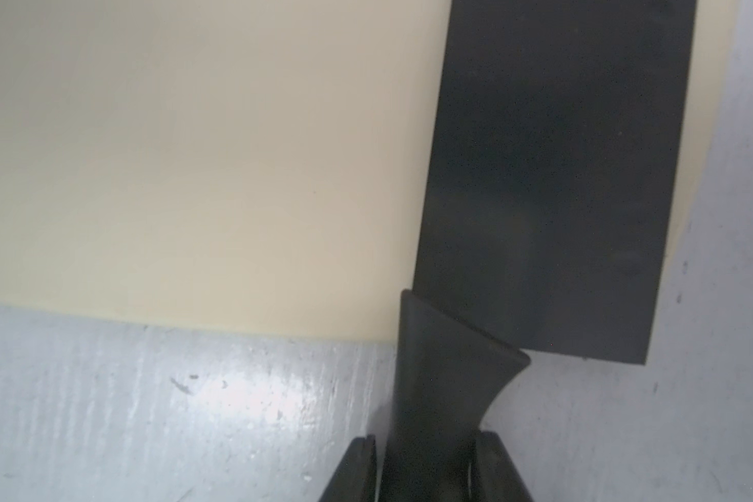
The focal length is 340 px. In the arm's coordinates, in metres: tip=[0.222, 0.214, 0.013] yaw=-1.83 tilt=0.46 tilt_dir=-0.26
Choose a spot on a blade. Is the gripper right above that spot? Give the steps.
Blade: at (552, 169)
Spot straight below the gripper: (401, 443)
Gap right in the picture: about 0.041 m
Gap up in the picture: about 0.071 m
Picture right, in the arm's axes = (cos(yaw), sin(yaw)) = (cos(-1.83), sin(-1.83)) = (-0.256, -0.967)
Picture up, in the arm's axes = (-sin(yaw), cos(yaw)) = (0.967, -0.256)
Move = gap right * picture right + gap up * picture up = 0.041 * (-0.256, -0.967) + 0.071 * (0.967, -0.256) = (0.058, -0.058) m
Target = tip + move = (0.222, 0.214) + (0.058, -0.058) = (0.280, 0.156) m
Distance to move = sqrt(0.058^2 + (-0.058)^2) = 0.082 m
Lined up (within 0.02 m)? 0.082 >= 0.02, so no
